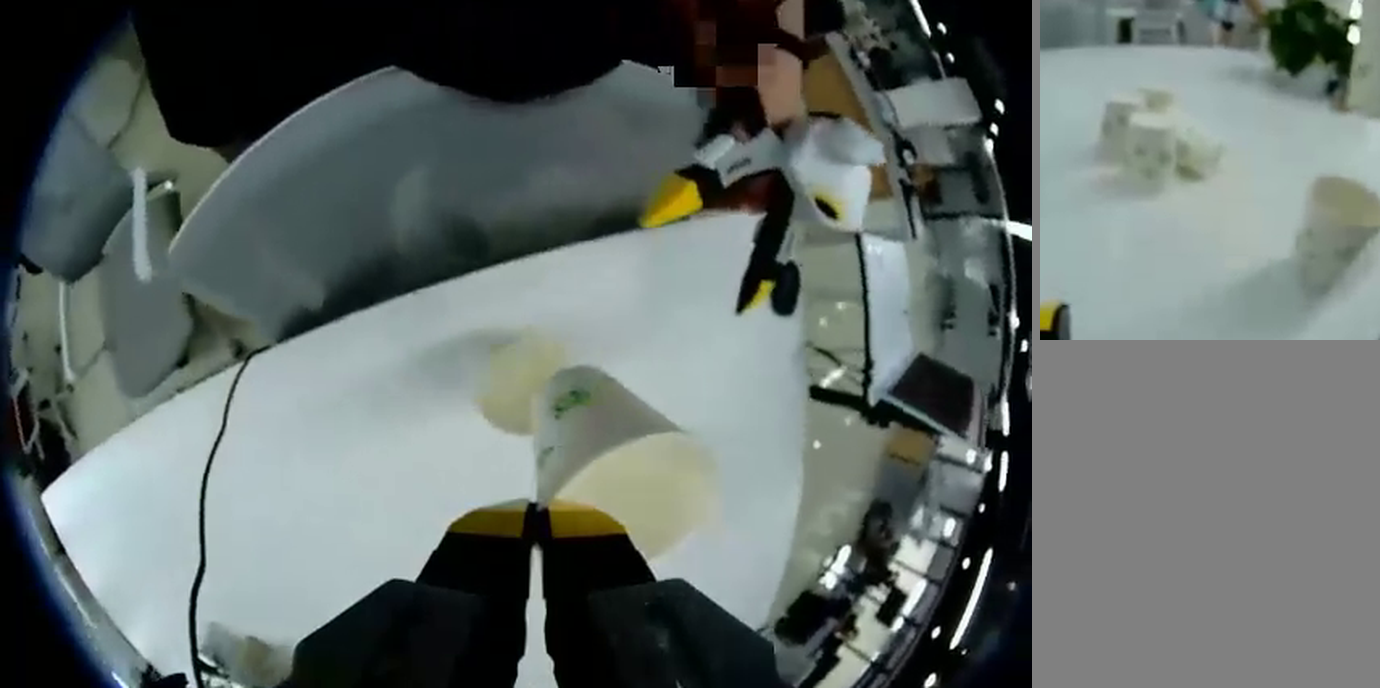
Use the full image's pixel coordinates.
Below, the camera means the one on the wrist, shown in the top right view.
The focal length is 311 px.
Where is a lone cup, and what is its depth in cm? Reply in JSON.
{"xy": [1335, 228], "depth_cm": 22.1}
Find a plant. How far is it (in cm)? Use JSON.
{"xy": [1306, 35], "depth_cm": 76.7}
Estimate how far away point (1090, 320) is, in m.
0.198
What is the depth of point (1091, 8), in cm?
97.9
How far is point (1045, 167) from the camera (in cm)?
34.3
